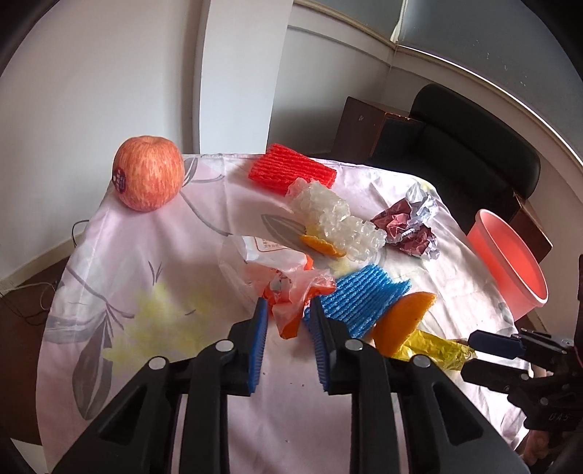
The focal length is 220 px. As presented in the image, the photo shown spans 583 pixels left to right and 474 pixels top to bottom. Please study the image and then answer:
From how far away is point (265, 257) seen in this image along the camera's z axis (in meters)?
0.142

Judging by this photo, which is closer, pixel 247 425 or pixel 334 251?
pixel 247 425

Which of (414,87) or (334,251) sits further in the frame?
(414,87)

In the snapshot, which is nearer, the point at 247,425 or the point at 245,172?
the point at 247,425

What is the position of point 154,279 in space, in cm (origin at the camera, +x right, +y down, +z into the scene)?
(-10.9, 2.5, 15.5)

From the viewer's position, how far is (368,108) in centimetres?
66.6

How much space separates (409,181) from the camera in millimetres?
333

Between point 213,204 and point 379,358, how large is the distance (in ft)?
0.698

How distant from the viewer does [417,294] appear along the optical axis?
0.154m

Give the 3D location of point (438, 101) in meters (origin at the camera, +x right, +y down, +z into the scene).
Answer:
(0.795, -0.782, 0.810)

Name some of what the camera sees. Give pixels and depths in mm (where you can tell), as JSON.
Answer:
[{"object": "apple", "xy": [147, 178], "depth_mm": 170}, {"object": "pink bin", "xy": [510, 262]}, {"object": "cloth-covered table", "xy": [146, 255], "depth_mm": 168}, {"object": "black armchair", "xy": [474, 153]}]

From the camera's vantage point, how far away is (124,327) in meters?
0.123

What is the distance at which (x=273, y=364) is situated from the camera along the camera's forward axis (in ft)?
0.438

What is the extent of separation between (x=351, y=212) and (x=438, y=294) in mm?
142

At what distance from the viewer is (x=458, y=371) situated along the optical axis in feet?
0.450

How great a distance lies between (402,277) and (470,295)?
11.2 cm

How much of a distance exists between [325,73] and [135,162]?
1.196m

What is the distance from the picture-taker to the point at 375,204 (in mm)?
287
